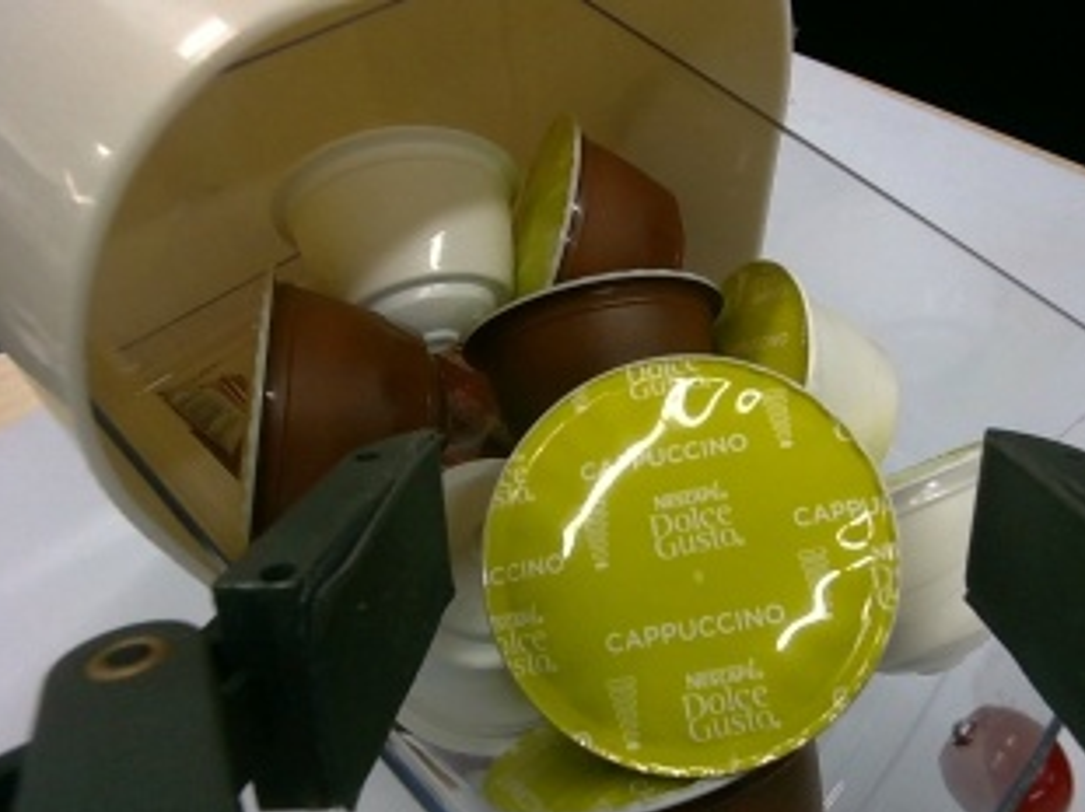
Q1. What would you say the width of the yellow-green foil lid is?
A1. 5 cm.

